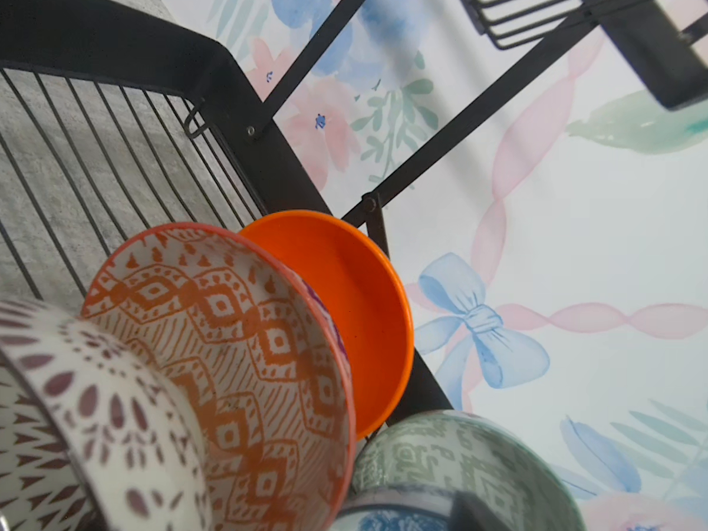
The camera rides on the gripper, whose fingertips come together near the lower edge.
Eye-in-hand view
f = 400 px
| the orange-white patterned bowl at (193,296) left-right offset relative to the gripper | left: 4 centimetres |
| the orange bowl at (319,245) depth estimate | 20 centimetres |
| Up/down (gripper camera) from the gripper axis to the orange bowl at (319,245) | up |
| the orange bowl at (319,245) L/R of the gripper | right |
